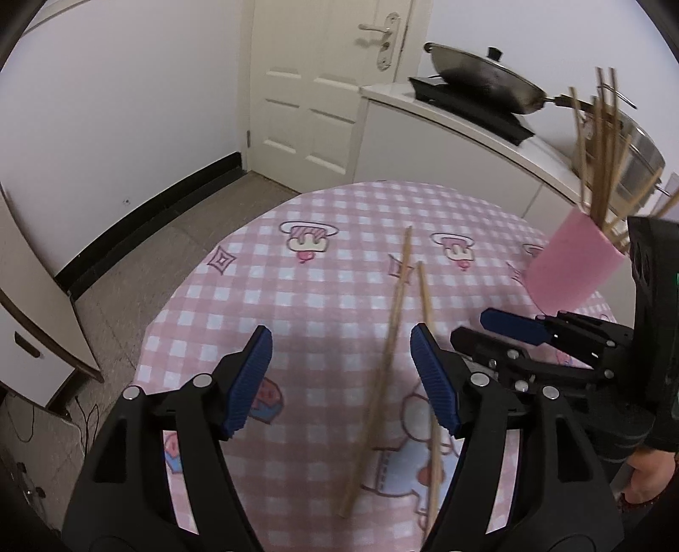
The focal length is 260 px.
(1) How far is the spot at pixel <447, 413> from where the picture was taken (cm)? Answer in JSON.
Solution: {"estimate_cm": 6.8}
(2) camera to the spot at pixel <464, 247> distance pls
Measure in cm. Answer in JSON.
Solution: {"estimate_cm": 25.8}
(3) Could you check which is nearer to the camera, the spot at pixel <446, 213> or the spot at pixel <467, 83>? Answer in JSON.
Solution: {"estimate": "spot at pixel <446, 213>"}
(4) Along the viewing direction, how far away is the spot at pixel <440, 125> (cm)? Answer in JSON.
Solution: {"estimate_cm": 41.5}
(5) Need the camera-distance difference: the spot at pixel <217, 107> minus the spot at pixel <401, 268>. Measure in cm. Answer in JSON.
Solution: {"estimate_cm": 92.5}
